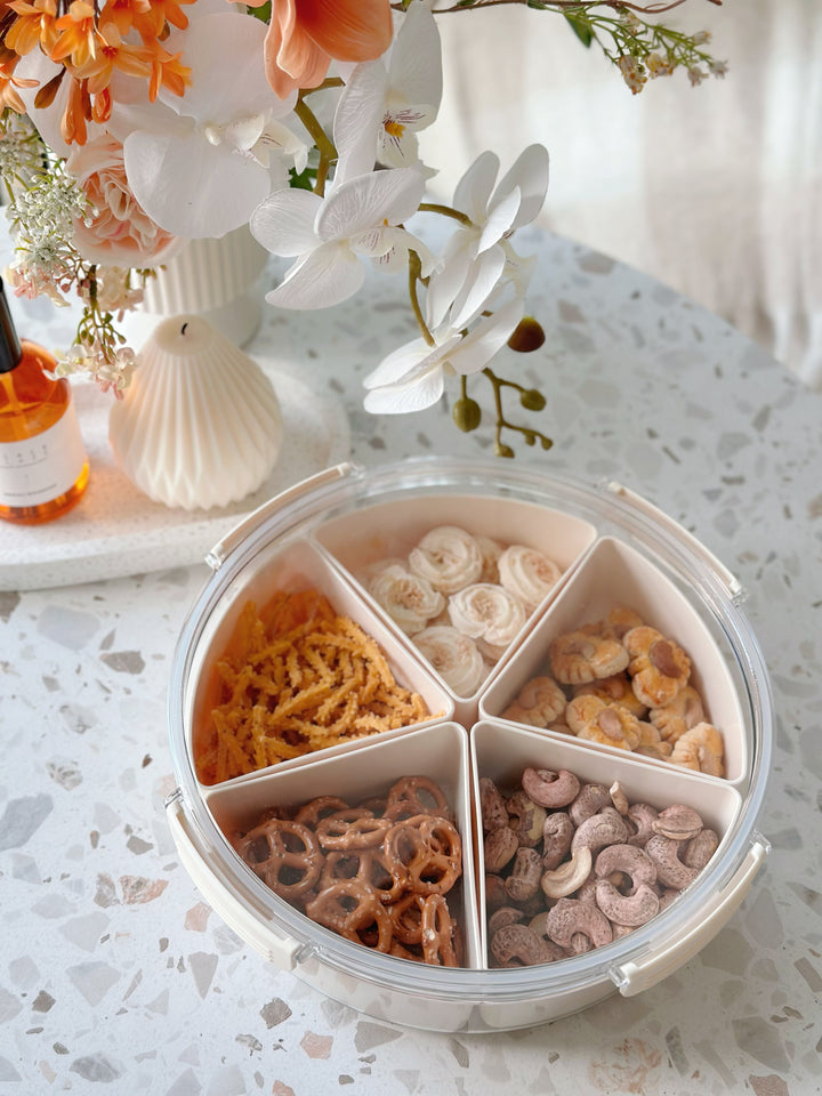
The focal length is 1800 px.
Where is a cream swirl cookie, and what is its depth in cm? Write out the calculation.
Pixel: (486, 613)
Endpoints: (449, 601), (522, 626)
Size in the image = sqrt((522 - 449)^2 + (626 - 601)^2) = 77 px
Physical size ≈ 3.4 cm
Distance from the camera = focal length * physical size / size in the image = 1800 * 3.4 / 77 = 79.5 cm
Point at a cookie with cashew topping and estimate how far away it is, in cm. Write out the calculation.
Pixel: (655, 666)
Endpoints: (639, 627), (669, 702)
Size in the image = sqrt((669 - 639)^2 + (702 - 627)^2) = 81 px
Physical size ≈ 3.5 cm
Distance from the camera = focal length * physical size / size in the image = 1800 * 3.5 / 81 = 77.8 cm
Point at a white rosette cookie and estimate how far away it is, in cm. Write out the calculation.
Pixel: (453, 658)
Endpoints: (425, 629), (480, 685)
Size in the image = sqrt((480 - 425)^2 + (685 - 629)^2) = 78 px
Physical size ≈ 3.4 cm
Distance from the camera = focal length * physical size / size in the image = 1800 * 3.4 / 78 = 78.5 cm
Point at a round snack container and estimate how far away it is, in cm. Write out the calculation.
Pixel: (473, 723)
Endpoints: (171, 723), (770, 727)
Size in the image = sqrt((770 - 171)^2 + (727 - 723)^2) = 599 px
Physical size ≈ 25.0 cm
Distance from the camera = focal length * physical size / size in the image = 1800 * 25.0 / 599 = 75.1 cm
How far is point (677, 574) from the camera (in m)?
0.80
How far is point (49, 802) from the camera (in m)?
0.78
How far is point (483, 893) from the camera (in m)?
0.70
